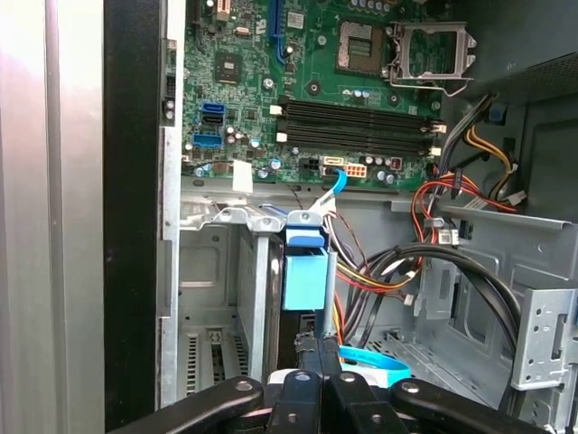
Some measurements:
Question: Say the depth of the surface at <453, 182>.
Answer: about 0.306 meters

Question: Say the depth of the surface at <188, 391>.
Answer: about 0.224 meters

Question: Say the depth of the surface at <168, 149>.
Answer: about 0.139 meters

Question: Say the depth of the surface at <473, 411>.
Answer: about 0.092 meters

